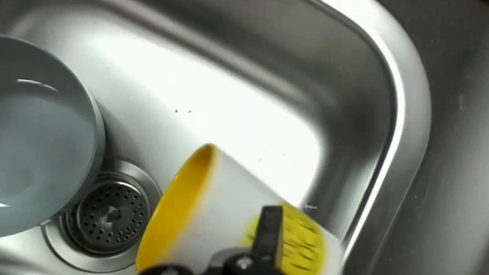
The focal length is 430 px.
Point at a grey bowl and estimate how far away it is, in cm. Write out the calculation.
Location: (9, 136)
Endpoints: (19, 39), (19, 232)
Apparent size = 232 - 39 = 193 px
True size ≈ 17.0 cm
Distance = focal length * true size / apparent size = 430 * 17.0 / 193 = 37.9 cm
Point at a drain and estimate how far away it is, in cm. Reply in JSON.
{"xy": [111, 215], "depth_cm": 43.1}
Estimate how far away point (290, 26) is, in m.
0.37
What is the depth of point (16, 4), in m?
0.42
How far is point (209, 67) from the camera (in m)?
0.45
